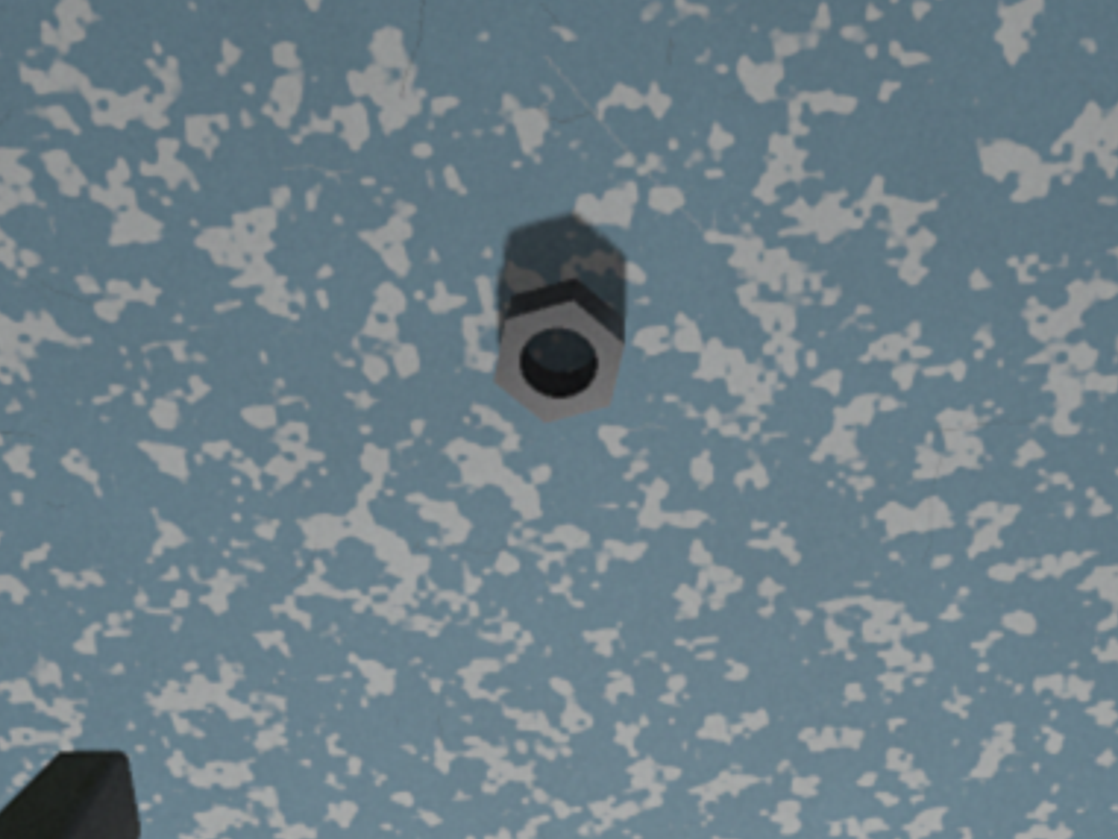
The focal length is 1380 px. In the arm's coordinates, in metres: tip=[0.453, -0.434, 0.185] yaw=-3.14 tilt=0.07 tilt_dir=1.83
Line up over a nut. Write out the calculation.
Nut: pixel (550, 382)
Going straight down, the gripper lands at: (651, 149)
Error right in the image ≈ -0.022 m
Error up in the image ≈ -0.051 m
Image right, in the arm's axes = (cos(yaw), sin(yaw)) = (cos(-3.14), sin(-3.14)) = (-1.000, -0.002)
Image up, in the arm's axes = (-sin(yaw), cos(yaw)) = (0.002, -1.000)
Move = error right × image right + error up × image up = -0.022 × (-1.000, -0.002) + (-0.051) × (0.002, -1.000) = (0.022, 0.051) m
New position = tip + move = (0.453, -0.434) + (0.022, 0.051) = (0.475, -0.383) m
Distance to move = √(0.022² + 0.051²) = 0.056 m
Lined up before moving (within 0.02 m)? 0.056 ≥ 0.02, so no
